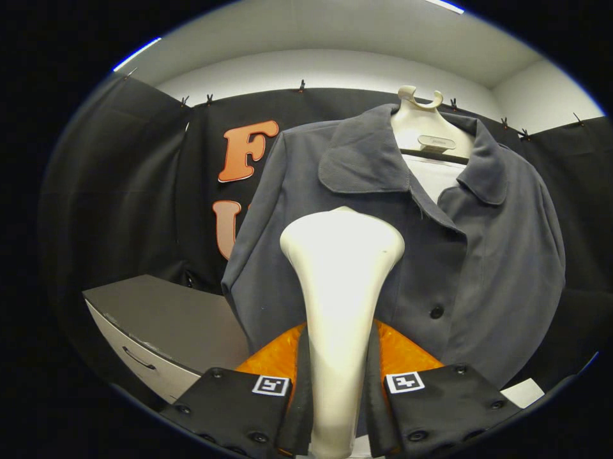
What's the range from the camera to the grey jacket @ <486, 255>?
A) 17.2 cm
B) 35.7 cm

A) 17.2 cm

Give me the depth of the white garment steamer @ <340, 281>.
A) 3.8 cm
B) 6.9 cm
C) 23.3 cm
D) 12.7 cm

D) 12.7 cm

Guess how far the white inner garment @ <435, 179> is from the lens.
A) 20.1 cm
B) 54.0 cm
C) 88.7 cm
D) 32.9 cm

A) 20.1 cm

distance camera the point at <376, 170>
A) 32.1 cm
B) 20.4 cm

B) 20.4 cm

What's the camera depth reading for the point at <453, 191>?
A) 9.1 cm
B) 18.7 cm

B) 18.7 cm

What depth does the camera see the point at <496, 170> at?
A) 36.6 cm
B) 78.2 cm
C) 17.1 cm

C) 17.1 cm

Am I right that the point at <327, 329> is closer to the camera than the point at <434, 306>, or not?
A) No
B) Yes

B) Yes

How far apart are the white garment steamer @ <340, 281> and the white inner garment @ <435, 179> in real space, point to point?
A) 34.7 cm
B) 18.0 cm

B) 18.0 cm

